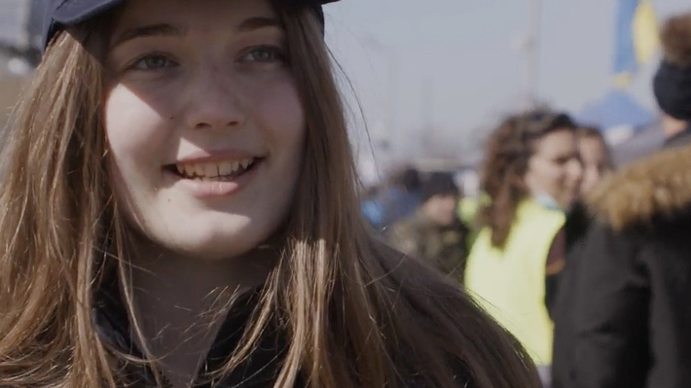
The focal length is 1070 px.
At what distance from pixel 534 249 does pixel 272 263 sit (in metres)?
2.83

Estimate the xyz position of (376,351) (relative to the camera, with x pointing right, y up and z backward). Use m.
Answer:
(0.04, -0.22, -1.52)

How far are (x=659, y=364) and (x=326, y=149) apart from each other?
1689 millimetres

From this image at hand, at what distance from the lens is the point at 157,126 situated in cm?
146

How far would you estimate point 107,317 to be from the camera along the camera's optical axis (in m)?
1.53

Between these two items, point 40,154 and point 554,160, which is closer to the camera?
point 40,154

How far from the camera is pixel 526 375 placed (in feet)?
5.30

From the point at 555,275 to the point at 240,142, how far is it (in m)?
2.60

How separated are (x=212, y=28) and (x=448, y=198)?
6.88m

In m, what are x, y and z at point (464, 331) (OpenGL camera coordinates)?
(0.18, -0.21, -1.62)

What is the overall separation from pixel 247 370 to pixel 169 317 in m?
0.17

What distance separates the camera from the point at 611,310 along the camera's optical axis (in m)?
2.91

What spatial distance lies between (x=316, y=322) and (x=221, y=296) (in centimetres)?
15

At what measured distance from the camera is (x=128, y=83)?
1484 mm

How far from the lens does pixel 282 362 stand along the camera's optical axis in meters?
1.50

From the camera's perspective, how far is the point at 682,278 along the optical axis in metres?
2.87

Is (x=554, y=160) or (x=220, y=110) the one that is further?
(x=554, y=160)

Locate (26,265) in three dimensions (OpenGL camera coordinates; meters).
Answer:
(-0.46, -0.10, -1.57)

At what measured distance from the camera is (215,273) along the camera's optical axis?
158 cm

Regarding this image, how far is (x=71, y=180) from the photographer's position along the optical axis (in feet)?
5.15

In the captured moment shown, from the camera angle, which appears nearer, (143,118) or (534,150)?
(143,118)
